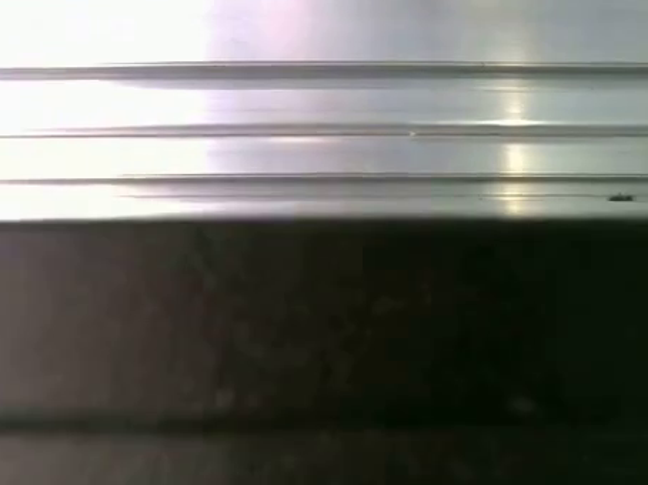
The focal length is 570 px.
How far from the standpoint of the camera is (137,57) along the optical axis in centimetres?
20.3

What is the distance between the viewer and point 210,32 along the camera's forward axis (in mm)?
204

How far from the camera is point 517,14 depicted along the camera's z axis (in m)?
0.207

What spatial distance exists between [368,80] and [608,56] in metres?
0.086

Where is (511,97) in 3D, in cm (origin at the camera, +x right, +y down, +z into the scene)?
(6.7, -5.2, 20.6)

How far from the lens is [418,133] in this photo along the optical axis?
206 mm

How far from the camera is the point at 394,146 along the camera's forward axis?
206 mm

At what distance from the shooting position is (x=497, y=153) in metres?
0.206

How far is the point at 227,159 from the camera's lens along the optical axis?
0.205 meters

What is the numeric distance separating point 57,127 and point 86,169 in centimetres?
1.8

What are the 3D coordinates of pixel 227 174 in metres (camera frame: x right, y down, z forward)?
(-0.035, -0.024, 0.205)

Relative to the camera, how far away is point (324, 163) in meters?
0.206

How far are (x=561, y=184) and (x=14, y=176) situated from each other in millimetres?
198

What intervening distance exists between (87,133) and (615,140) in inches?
7.47

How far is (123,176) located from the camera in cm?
20.4

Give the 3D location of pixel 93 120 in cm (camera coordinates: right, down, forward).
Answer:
(-8.2, -4.3, 20.3)

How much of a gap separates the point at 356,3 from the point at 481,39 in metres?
0.046
